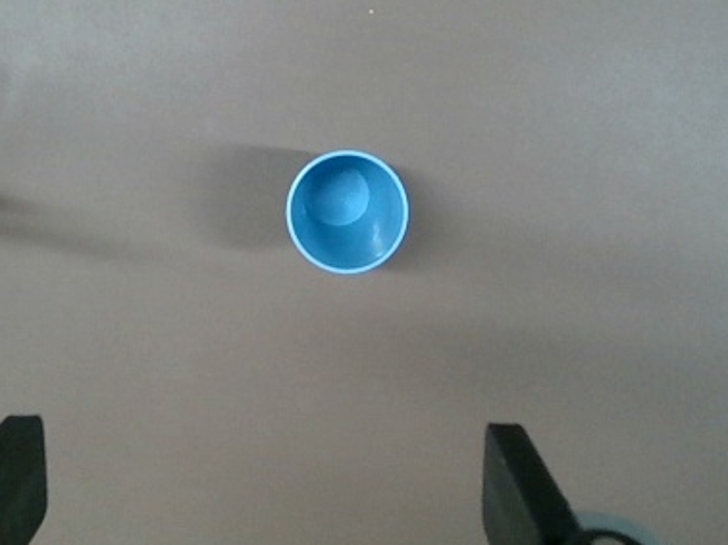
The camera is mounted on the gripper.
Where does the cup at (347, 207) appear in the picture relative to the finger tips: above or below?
Above.
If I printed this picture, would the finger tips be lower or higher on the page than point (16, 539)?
Higher.
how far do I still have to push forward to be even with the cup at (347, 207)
41.9 cm.
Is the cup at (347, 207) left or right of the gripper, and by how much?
Right by 3.7 cm.
